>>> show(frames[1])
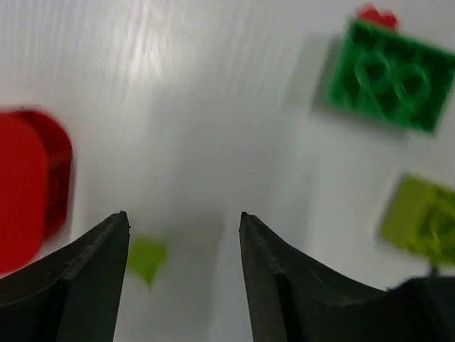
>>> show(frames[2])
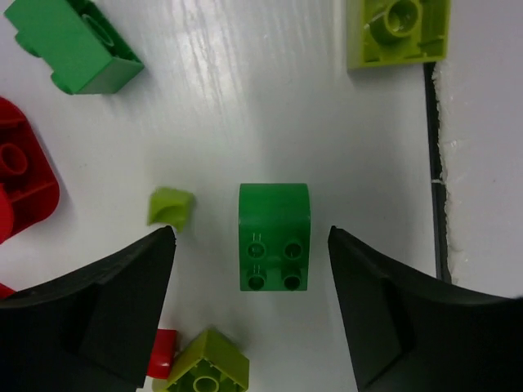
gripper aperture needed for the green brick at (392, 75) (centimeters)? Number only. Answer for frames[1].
3.1
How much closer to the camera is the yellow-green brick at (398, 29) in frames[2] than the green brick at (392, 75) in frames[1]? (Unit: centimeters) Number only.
2.2
